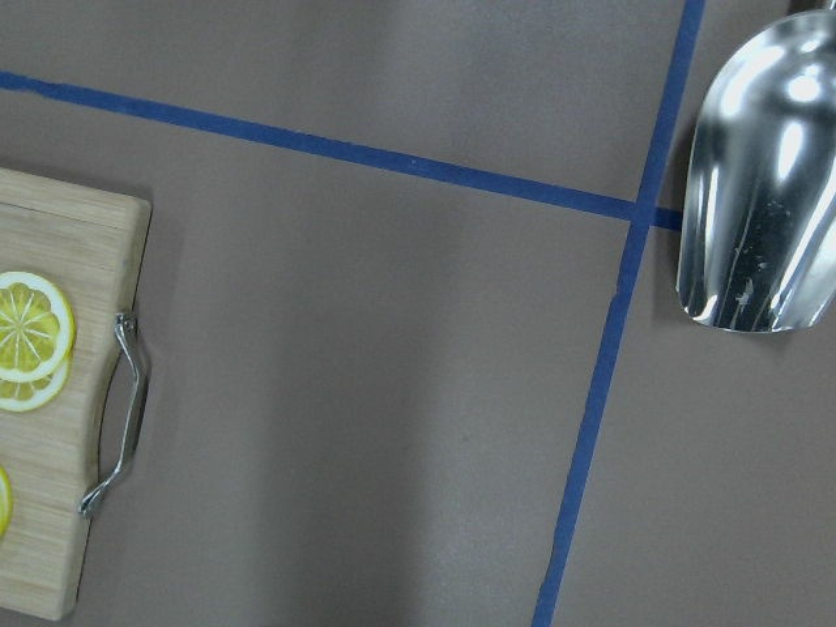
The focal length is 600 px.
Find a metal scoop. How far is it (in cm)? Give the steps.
Position in the image: (759, 222)
Edge pixels: (756, 37), (756, 331)
Size in pixels = 331 − 37 = 294 px
Real size ≈ 13.7 cm
Distance from the camera = focal length × real size ÷ size in pixels = 600 × 13.7 ÷ 294 = 28.0 cm
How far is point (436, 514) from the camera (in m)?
0.331
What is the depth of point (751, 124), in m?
0.279
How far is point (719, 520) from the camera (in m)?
0.318
